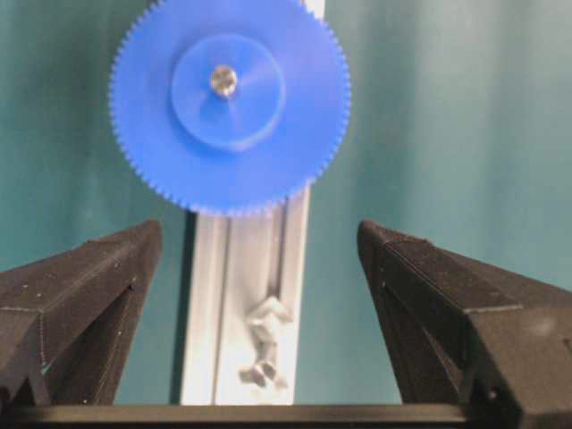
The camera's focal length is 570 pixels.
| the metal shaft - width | 1.4 centimeters |
